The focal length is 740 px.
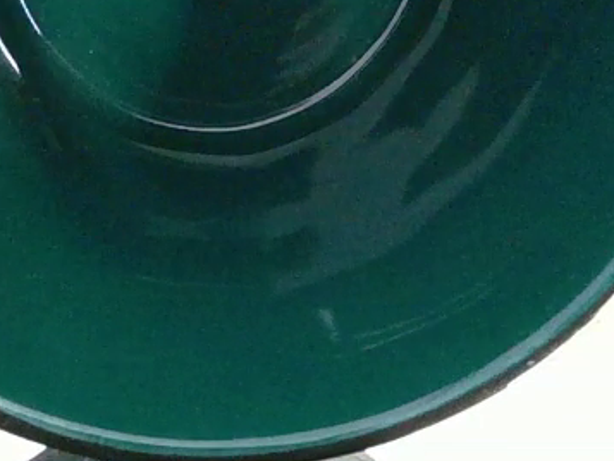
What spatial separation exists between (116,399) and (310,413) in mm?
21

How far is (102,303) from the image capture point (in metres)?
0.095

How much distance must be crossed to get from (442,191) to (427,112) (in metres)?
0.018

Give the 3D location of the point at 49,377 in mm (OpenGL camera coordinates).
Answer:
(-28, -16, -78)

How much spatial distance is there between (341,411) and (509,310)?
0.84 inches

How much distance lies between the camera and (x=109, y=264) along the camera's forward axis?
104mm

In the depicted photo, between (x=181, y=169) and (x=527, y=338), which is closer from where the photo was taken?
(x=527, y=338)

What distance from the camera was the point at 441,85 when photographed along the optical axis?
0.390 feet

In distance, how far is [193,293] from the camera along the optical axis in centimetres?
10.2

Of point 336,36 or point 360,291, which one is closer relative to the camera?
point 360,291

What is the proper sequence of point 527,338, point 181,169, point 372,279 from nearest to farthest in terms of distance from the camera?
point 527,338 < point 372,279 < point 181,169

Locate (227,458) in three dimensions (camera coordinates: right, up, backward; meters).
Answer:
(-0.008, -0.024, -0.075)

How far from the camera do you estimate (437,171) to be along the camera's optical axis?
10.9 centimetres

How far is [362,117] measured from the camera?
12.8 cm

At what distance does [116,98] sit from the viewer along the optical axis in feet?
0.436

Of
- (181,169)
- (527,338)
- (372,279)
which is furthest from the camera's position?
(181,169)

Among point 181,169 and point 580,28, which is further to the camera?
point 181,169

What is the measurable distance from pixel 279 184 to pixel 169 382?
0.048 metres

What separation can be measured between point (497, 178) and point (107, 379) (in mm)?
56

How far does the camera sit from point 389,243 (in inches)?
4.05

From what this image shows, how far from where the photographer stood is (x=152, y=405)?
0.080 metres

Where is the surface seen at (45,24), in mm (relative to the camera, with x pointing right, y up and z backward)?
(-46, 36, -128)
